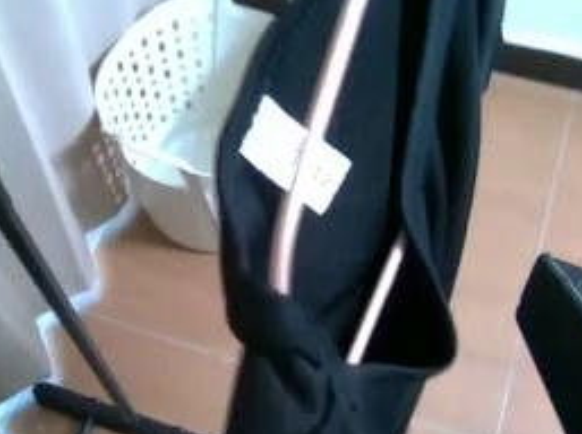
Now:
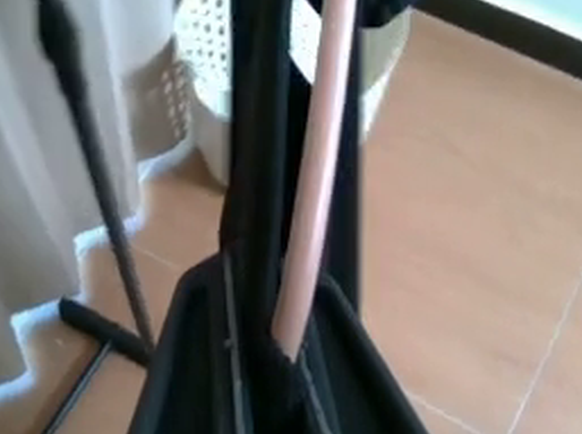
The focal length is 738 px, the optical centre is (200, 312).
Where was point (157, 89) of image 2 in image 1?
[90, 161]
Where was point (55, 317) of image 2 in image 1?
[32, 403]
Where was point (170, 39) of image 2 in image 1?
[94, 112]
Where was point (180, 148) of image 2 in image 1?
[124, 212]
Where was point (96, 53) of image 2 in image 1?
[16, 156]
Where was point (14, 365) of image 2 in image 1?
out of view
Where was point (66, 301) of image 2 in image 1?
[40, 385]
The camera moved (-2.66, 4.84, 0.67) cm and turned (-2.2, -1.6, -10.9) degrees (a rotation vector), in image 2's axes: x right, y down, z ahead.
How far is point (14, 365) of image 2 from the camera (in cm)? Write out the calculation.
Match in image 1: out of view, so can't triangulate
Estimated depth ≈ 132.9 cm
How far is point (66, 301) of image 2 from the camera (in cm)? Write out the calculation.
Match in image 1: (40, 385)
Lens distortion: small
Corrected for the turn = (40, 385) rotated by (2.2, 1.6, 10.9) degrees = (54, 327)
Shift in y = 327 - 301 = 26 px
Pixels from centre = 327 - 312 = 15 px
Depth = (focal length · move down - pixels from centre · move ahead) / shift = (738 · 4.84 - 15 · 0.67) / 26 = (3571.92 - 10.05) / 26 = 3561.87 / 26 = 137.0 cm
